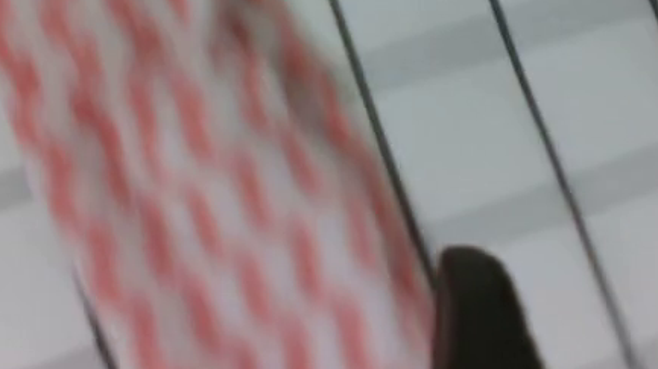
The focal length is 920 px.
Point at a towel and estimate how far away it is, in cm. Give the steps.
Position in the image: (205, 169)
Opposite edges: (61, 233), (337, 91)
Apparent size = sqrt((337 - 61)**2 + (233 - 91)**2) = 310 px
Real size ~ 7.4 cm
Distance from the camera = focal length * real size / apparent size = 920 * 7.4 / 310 = 22.0 cm
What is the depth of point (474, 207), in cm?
23.2
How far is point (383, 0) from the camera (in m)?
0.227
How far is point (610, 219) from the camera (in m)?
0.236
